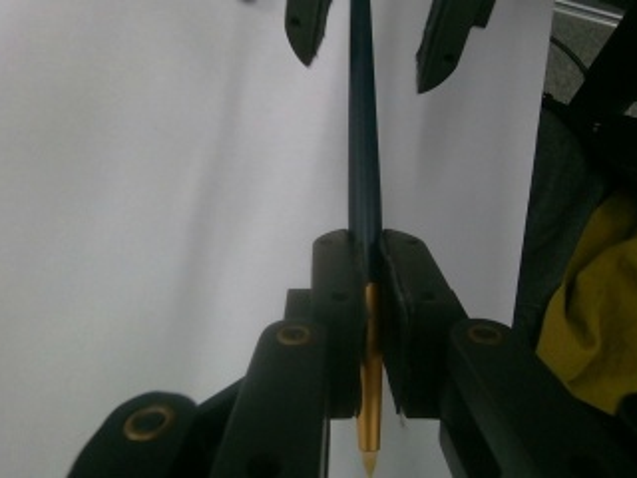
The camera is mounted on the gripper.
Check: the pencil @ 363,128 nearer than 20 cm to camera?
Yes
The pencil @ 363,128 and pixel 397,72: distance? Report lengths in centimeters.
14.4
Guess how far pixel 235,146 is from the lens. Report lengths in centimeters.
20.1
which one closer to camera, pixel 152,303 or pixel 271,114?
pixel 152,303
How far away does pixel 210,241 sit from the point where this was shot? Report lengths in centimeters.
18.7
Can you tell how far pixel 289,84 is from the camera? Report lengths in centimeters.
21.3
